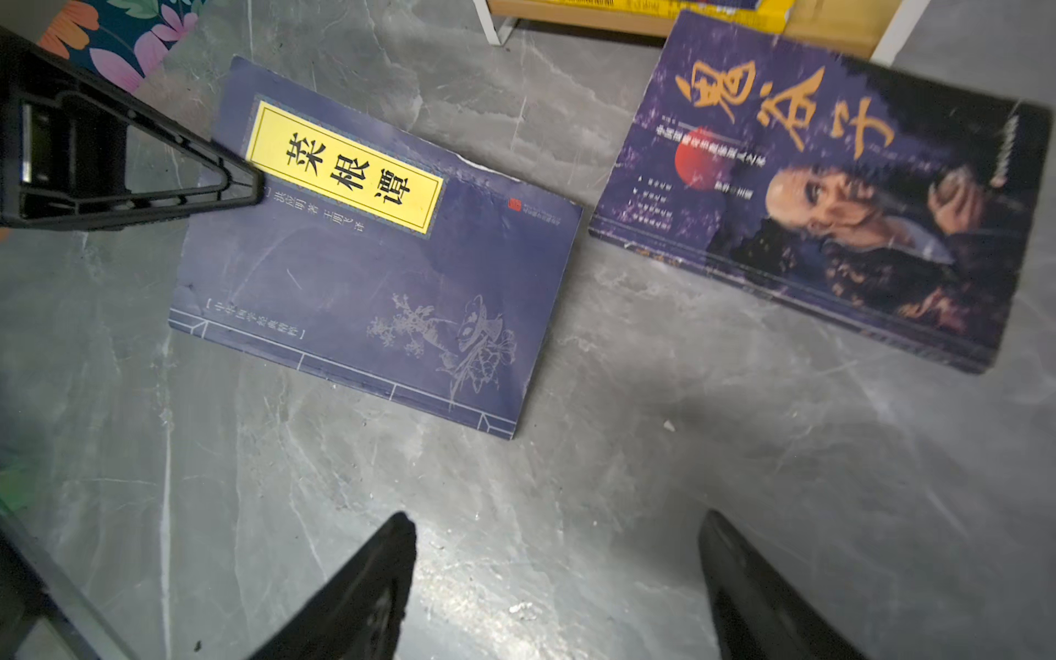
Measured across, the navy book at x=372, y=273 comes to 167 millimetres.
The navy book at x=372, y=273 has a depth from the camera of 202 millimetres.
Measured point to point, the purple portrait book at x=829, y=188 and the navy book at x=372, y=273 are 257 millimetres apart.
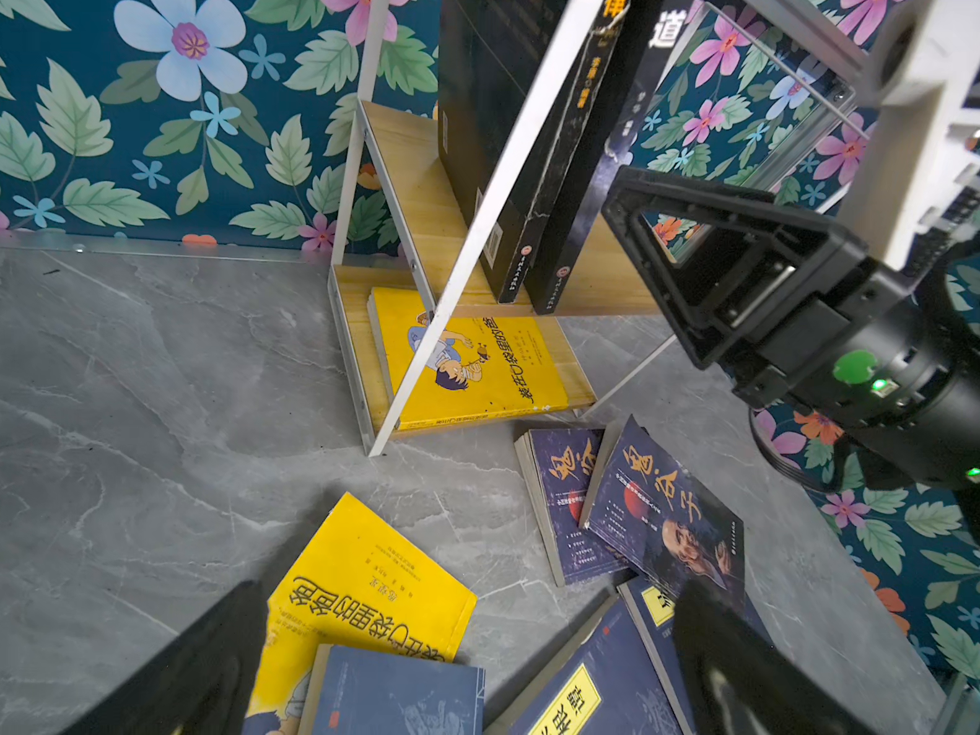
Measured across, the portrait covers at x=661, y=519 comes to 220 millimetres.
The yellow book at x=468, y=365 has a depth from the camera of 442 millimetres.
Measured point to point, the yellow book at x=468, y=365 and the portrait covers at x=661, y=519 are 275 millimetres apart.
